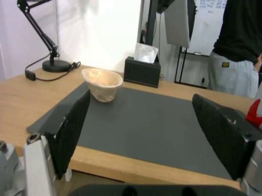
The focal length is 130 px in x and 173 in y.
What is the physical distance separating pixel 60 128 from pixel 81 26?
3.023ft

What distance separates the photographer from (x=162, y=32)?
9.528 ft

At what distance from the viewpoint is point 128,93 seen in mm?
625

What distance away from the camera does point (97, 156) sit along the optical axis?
30.9 cm

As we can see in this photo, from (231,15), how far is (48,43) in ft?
4.39

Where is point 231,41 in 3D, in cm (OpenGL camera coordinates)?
(82.8, 35.1, -107.1)

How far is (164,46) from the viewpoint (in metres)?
2.98

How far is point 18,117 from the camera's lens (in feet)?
1.24

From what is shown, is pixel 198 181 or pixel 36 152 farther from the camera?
pixel 198 181

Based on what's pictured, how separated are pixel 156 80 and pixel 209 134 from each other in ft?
2.14

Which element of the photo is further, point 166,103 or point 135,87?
point 135,87

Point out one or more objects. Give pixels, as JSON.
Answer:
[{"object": "shallow beige bowl", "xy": [102, 84]}]

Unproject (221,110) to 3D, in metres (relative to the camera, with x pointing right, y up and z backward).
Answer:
(0.064, -0.006, -0.092)

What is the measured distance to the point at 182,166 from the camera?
30.8cm

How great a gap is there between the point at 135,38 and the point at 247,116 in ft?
2.14

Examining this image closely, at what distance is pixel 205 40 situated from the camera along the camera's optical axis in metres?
2.67

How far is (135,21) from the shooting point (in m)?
0.83

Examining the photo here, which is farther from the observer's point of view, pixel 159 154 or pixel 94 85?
pixel 94 85
